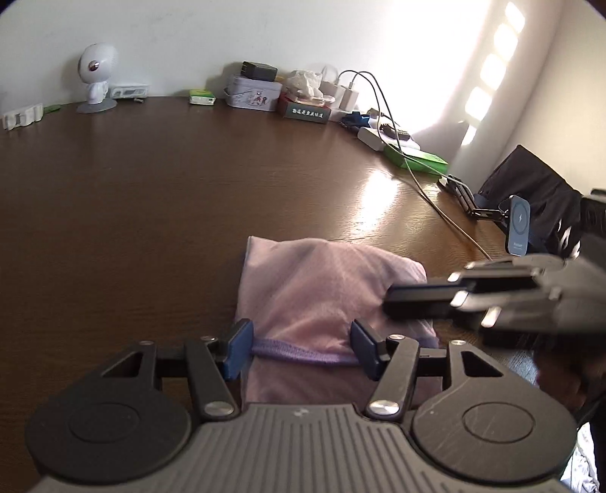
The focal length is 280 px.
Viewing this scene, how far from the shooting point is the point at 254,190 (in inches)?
11.82

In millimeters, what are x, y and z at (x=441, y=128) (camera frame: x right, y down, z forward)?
(484, -441, 828)

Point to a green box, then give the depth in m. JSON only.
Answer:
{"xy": [418, 156], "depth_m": 0.519}

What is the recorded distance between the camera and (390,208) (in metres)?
0.37

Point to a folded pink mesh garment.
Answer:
(322,288)

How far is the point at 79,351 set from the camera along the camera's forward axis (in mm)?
124

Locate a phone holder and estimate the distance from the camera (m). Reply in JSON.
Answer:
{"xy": [517, 223], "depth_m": 0.344}

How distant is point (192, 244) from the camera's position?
217mm

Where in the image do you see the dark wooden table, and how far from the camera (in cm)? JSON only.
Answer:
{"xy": [152, 209], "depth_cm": 23.2}

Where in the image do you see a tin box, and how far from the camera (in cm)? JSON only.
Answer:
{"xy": [253, 93], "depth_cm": 50.5}

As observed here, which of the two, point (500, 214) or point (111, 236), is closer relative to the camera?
point (111, 236)

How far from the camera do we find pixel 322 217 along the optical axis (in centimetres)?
30.0

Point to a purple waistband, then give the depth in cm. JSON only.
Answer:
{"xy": [303, 352], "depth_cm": 14.8}

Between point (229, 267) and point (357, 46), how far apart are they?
2.172 feet

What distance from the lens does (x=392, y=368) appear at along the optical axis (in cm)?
7.9

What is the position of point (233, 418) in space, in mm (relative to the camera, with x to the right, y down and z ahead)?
(-16, 38, 57)

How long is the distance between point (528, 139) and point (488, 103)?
0.31 m

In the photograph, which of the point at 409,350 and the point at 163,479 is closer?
the point at 163,479

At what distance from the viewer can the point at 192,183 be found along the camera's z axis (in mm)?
277

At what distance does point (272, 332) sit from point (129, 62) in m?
0.62

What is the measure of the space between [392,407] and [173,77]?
66.4 centimetres

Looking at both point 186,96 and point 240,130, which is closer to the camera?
point 240,130

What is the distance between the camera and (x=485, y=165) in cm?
104.4
